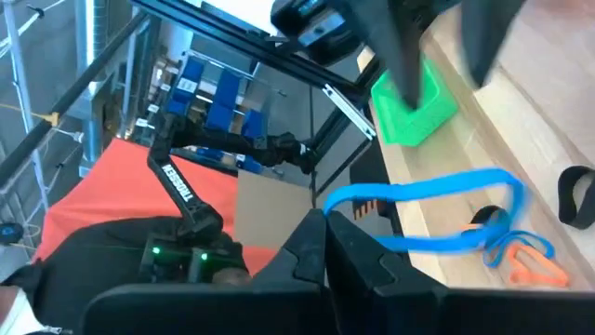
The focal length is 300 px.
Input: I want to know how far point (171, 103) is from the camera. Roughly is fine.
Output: Roughly 351cm.
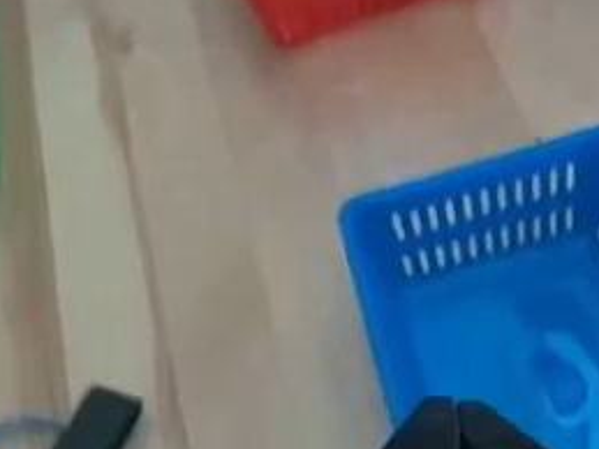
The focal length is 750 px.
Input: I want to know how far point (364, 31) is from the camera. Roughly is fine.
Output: Roughly 41cm.
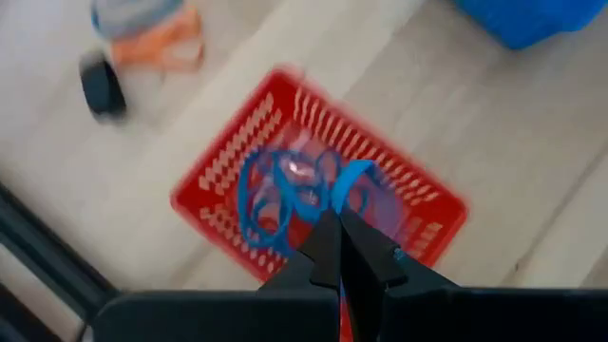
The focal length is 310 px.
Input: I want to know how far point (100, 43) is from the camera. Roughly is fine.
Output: Roughly 26cm.
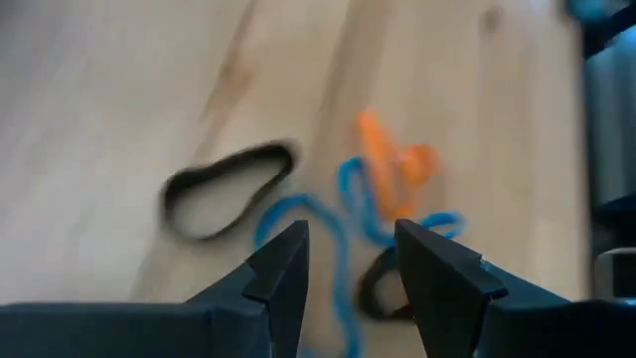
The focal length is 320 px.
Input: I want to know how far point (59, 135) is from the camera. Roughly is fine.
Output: Roughly 12cm.
